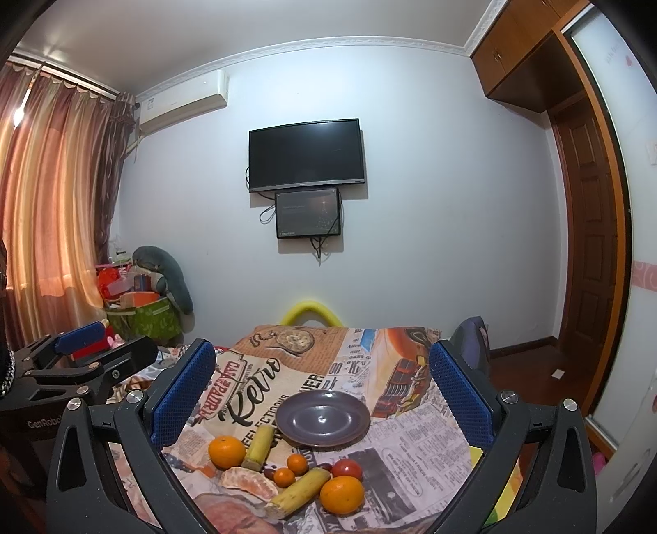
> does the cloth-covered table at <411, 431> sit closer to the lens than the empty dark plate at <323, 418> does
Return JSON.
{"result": true}
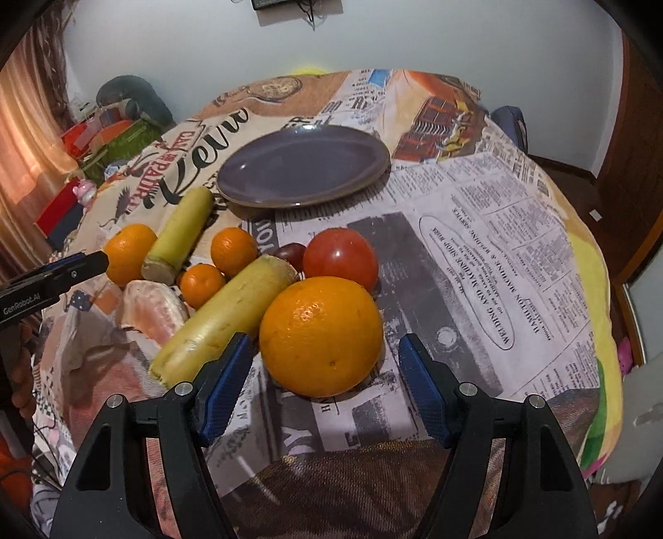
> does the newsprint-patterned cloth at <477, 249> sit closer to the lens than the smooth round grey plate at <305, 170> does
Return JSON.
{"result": true}
